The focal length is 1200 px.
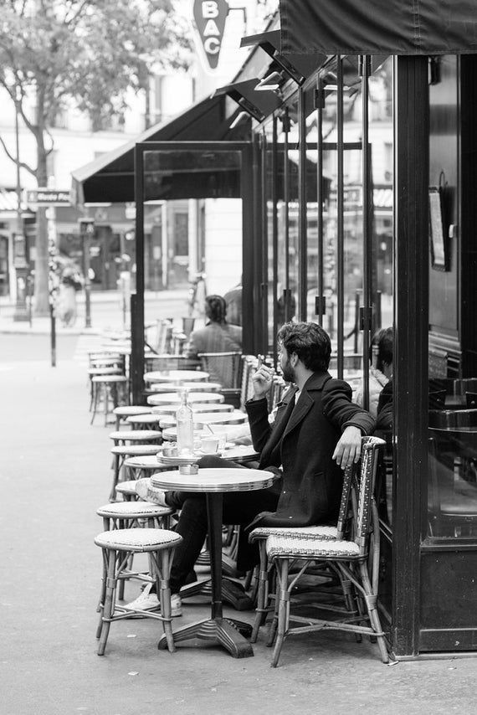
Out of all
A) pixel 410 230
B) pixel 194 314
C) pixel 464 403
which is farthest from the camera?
pixel 194 314

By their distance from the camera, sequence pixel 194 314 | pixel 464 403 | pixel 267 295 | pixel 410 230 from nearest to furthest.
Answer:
pixel 410 230 < pixel 464 403 < pixel 267 295 < pixel 194 314

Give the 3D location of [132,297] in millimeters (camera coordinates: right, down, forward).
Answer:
(-1001, -566, 11367)

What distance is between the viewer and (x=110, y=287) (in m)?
53.1

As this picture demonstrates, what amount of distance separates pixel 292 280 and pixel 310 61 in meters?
2.87

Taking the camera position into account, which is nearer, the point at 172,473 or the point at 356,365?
the point at 172,473

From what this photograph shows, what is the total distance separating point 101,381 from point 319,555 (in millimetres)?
8934

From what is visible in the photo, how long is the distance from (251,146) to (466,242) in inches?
124

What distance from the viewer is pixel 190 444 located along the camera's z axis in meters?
6.41

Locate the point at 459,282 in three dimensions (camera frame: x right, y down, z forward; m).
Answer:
(1.78, -0.61, 9.71)

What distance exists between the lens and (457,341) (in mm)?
9695

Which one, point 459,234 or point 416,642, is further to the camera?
point 459,234

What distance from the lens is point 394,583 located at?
18.4 ft

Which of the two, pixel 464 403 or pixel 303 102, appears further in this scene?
pixel 303 102

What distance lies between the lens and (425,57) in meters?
5.57

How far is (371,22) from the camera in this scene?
5.46 metres

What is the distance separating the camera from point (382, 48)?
5449mm

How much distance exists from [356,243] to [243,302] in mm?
3184

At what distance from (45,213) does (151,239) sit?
1773 centimetres

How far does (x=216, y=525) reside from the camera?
5.91 m

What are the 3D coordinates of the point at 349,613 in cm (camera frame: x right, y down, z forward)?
(56, 130, 612)

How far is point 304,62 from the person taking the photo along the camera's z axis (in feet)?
27.4

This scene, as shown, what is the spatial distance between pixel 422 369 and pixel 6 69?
2890cm
